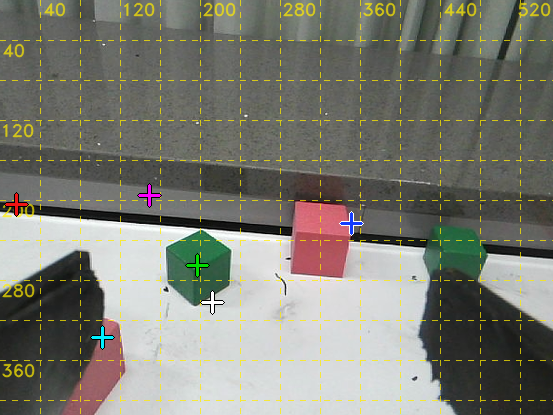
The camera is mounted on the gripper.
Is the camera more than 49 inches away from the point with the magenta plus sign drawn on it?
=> no
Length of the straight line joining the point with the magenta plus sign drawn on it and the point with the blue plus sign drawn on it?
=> 9.8 inches
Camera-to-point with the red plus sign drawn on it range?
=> 22.8 inches
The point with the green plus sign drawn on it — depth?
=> 17.7 inches
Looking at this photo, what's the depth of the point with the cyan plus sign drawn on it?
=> 14.1 inches
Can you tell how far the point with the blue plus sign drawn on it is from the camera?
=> 22.3 inches
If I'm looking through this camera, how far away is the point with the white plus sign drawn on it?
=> 18.8 inches
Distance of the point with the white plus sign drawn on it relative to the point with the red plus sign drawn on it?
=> 11.7 inches
